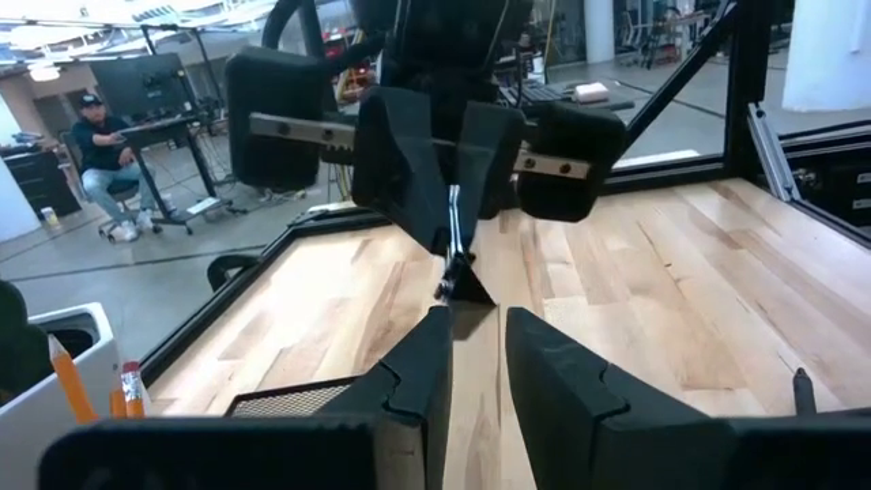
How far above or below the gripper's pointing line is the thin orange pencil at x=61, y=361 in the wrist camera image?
Down by 6.9 cm.
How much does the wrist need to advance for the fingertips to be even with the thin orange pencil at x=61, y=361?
~8.5 cm.
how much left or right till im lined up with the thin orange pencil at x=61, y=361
Left by 19.6 cm.
